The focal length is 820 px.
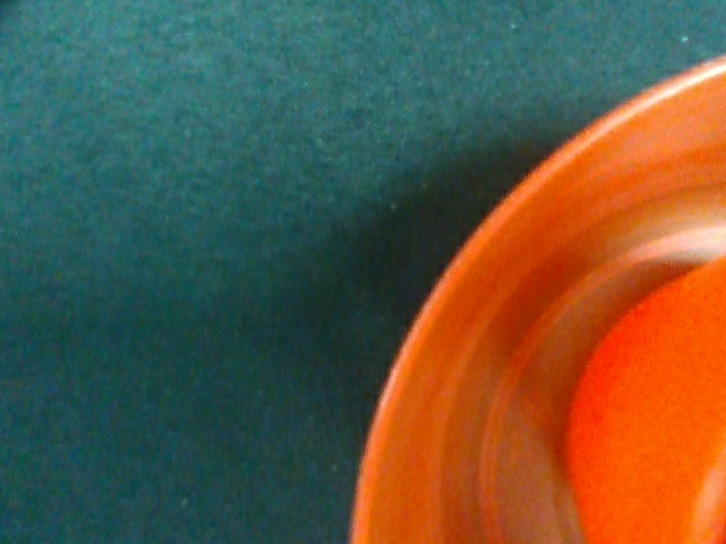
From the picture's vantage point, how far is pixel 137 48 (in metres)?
0.14

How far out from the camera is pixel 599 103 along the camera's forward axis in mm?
135

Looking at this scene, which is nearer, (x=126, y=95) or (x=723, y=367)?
(x=723, y=367)

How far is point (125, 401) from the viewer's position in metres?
0.14

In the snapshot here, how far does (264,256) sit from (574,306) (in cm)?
5.2

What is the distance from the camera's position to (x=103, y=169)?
139 millimetres

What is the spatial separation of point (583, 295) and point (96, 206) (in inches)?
3.22

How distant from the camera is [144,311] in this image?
13.9 centimetres

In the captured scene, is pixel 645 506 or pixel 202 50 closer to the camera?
pixel 645 506

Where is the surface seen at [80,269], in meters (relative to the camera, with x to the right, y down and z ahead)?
(-0.047, 0.000, 0.139)

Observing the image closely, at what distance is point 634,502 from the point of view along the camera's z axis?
0.216ft

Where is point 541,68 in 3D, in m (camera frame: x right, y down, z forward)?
(0.029, -0.034, 0.136)

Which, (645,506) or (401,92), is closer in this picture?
(645,506)

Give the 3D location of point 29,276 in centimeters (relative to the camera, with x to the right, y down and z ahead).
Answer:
(-5.5, 0.1, 14.0)

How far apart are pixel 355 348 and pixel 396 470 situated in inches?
1.45

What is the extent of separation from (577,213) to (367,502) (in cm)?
5.4

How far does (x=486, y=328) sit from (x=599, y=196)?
1.03 inches

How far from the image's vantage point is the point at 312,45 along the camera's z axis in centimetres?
13.7

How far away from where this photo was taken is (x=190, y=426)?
13.9 centimetres

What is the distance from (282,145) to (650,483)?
91 mm

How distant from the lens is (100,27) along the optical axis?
139mm
